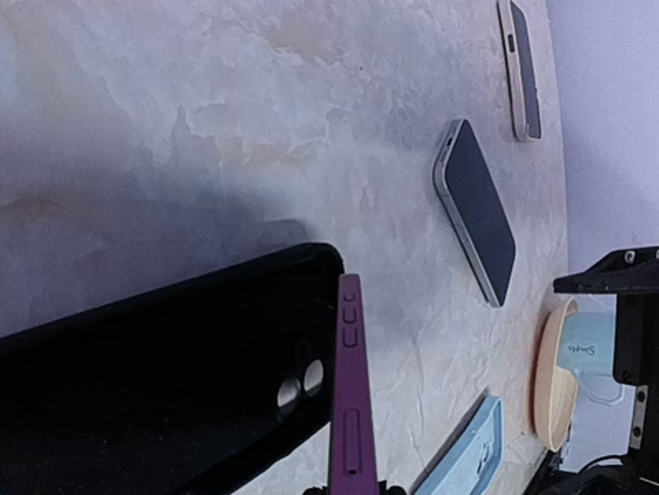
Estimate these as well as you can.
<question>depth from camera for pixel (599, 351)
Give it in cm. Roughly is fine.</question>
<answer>50 cm</answer>
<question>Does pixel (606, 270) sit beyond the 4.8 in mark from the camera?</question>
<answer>yep</answer>
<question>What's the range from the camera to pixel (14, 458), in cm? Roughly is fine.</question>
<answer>10 cm</answer>
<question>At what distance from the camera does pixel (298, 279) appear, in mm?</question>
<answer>192 mm</answer>
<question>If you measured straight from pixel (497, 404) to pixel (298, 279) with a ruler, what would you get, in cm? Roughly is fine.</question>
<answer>28 cm</answer>
